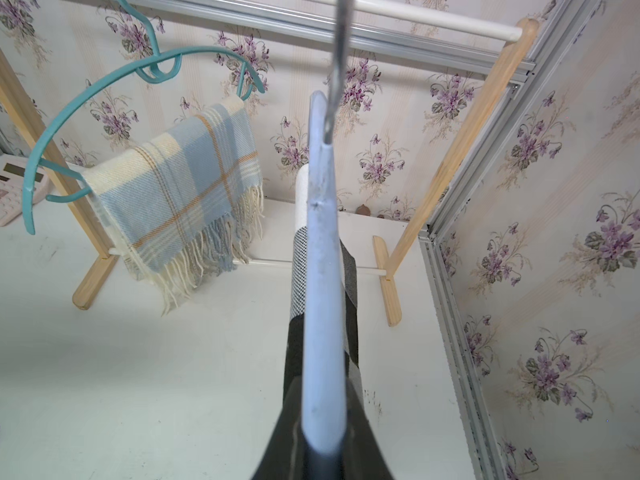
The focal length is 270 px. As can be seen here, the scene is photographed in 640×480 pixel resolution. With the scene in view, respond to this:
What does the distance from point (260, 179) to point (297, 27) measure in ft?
0.845

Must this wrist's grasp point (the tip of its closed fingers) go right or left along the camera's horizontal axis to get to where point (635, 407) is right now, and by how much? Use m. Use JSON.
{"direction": "right", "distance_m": 0.379}

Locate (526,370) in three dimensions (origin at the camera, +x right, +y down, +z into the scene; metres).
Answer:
(0.357, 0.211, 0.471)

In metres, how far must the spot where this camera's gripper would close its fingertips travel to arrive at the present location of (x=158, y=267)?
0.369

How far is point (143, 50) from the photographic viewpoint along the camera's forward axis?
0.549 meters

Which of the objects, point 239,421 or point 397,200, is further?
point 397,200

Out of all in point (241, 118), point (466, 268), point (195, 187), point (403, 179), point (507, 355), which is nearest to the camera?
point (195, 187)

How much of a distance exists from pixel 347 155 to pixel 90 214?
544 millimetres

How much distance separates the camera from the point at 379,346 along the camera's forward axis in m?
0.525

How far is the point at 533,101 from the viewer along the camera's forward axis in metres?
0.527

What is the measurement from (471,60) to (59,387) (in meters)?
0.840

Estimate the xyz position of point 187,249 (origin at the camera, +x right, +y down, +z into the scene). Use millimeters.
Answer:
(-230, 14, 463)

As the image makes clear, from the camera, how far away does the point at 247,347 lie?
1.568 feet

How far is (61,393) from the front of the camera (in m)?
0.389

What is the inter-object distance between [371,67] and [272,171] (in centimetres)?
33.0

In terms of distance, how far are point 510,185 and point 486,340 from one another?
12.08 inches

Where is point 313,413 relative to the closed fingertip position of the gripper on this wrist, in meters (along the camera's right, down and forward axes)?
(-0.001, -0.008, -0.025)

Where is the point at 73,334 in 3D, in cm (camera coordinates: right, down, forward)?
(-40.8, 14.6, 44.0)

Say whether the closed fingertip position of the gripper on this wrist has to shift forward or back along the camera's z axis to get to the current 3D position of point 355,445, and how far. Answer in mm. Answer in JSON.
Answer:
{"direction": "back", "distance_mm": 30}

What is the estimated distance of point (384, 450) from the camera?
1.380ft

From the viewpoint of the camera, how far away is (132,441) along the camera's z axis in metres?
0.370

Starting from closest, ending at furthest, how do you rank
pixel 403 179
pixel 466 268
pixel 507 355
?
pixel 507 355, pixel 466 268, pixel 403 179

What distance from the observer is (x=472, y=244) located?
25.96 inches

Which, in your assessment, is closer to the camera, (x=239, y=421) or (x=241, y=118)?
(x=239, y=421)

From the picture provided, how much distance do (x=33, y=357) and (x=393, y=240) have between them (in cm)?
72.4

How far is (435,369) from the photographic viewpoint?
51.4cm
